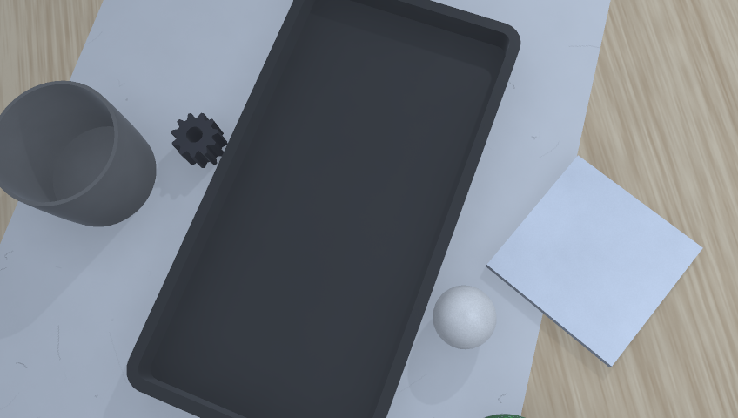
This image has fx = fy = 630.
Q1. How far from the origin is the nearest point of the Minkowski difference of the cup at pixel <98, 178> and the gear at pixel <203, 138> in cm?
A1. 1.9cm

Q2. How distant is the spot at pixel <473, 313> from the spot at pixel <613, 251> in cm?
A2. 11.0cm

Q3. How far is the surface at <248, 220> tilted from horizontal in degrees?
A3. 0 deg

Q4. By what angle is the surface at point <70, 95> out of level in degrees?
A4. 89 deg

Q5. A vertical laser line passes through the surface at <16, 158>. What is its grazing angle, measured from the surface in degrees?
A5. 1 deg

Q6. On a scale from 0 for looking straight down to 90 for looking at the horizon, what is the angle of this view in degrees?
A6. 15 deg

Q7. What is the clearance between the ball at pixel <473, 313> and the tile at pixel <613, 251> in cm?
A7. 2.0cm

